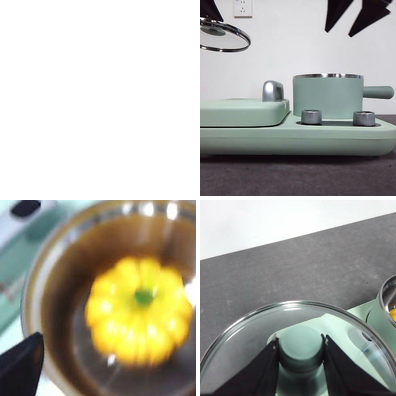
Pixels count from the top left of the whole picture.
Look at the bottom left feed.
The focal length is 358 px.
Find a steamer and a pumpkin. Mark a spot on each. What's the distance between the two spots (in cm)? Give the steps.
Steamer: pixel (151, 338), depth ~ 24.6 cm
Pumpkin: pixel (139, 310), depth ~ 25.1 cm
Offset across the image ~ 2.0 cm
Depth offset = 25.1 - 24.6 = 0.5 cm
Distance = sqrt(offset across the image**2 + depth offset**2) = sqrt(2.0**2 + 0.5**2) = 2.1 cm
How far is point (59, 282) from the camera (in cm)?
24.3
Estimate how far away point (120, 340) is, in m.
0.245
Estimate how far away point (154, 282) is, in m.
0.261
